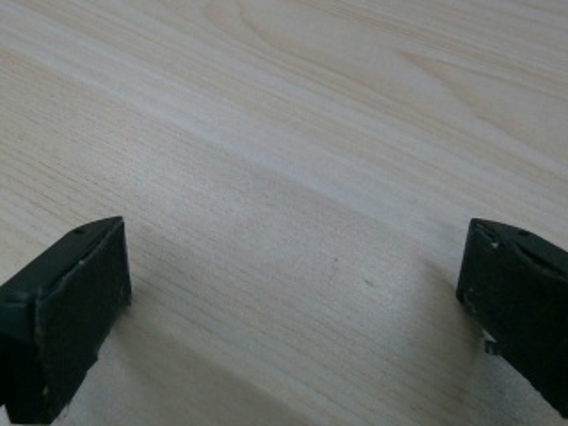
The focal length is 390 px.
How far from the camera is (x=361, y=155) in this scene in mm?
125

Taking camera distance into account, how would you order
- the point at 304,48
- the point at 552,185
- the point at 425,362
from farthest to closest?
the point at 304,48 > the point at 552,185 > the point at 425,362

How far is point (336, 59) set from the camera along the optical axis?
5.67 inches

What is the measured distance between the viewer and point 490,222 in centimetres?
8.9

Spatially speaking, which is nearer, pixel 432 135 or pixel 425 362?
pixel 425 362

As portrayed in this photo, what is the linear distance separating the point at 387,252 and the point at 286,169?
0.128 feet

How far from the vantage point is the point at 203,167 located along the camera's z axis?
11.9cm

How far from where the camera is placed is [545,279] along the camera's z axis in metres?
0.069

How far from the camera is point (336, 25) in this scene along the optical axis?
15.3 cm

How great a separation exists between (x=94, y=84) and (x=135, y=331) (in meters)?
0.089

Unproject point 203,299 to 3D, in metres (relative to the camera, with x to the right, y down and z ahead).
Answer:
(-0.021, 0.023, 0.101)

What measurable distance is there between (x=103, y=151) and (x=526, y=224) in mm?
131

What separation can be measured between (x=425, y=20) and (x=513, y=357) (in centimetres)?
13.3

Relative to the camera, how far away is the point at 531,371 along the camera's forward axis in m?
0.073

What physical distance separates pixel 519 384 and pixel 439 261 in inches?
1.34

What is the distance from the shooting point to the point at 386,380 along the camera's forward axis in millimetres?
95

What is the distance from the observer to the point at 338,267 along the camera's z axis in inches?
4.23

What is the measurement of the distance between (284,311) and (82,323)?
51 mm

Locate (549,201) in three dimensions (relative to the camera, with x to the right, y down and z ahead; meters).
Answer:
(0.080, -0.004, 0.121)

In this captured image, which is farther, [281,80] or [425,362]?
[281,80]

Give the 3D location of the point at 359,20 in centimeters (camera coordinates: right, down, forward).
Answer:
(3.0, -7.7, 15.5)

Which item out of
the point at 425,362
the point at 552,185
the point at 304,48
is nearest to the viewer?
the point at 425,362

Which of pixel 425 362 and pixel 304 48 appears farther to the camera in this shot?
pixel 304 48
